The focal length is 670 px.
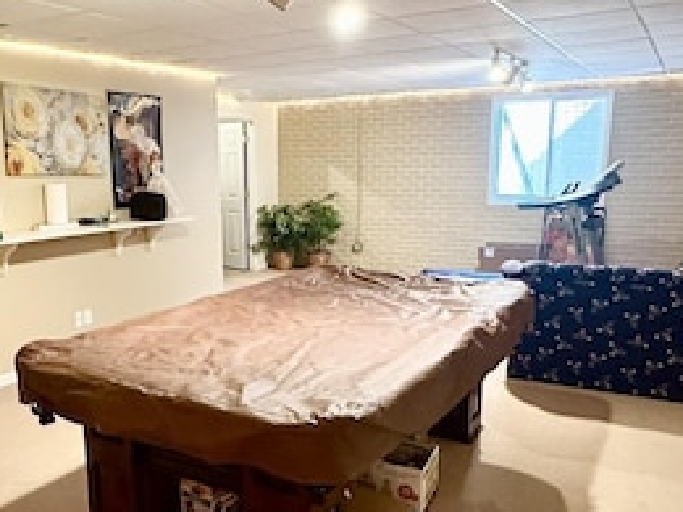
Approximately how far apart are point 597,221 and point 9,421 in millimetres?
6261

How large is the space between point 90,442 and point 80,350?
363 mm

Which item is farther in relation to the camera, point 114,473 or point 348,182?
point 348,182

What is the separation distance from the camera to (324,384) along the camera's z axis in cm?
218

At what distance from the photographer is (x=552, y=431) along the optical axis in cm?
390

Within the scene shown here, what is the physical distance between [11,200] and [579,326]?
3871mm

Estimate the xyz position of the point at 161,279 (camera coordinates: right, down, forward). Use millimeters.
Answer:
(-1624, 223, 5714)

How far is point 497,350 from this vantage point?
3.10m

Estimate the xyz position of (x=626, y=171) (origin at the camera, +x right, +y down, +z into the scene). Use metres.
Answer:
(2.99, -0.86, 7.83)

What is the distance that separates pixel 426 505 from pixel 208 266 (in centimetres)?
385

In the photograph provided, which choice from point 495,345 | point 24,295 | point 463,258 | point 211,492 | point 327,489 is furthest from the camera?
point 463,258

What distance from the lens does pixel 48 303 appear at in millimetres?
4637

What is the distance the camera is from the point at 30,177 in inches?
174

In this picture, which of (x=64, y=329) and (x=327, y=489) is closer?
(x=327, y=489)

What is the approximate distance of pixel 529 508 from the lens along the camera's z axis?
3012mm

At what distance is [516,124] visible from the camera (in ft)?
27.2

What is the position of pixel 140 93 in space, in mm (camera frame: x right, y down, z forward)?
(-1649, -1290, 5271)

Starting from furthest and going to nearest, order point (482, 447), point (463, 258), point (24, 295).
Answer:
1. point (463, 258)
2. point (24, 295)
3. point (482, 447)

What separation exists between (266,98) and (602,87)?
3.81 meters

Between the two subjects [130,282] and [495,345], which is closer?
[495,345]

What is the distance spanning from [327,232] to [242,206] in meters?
1.23

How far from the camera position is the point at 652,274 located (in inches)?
172

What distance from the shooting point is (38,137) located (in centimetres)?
444
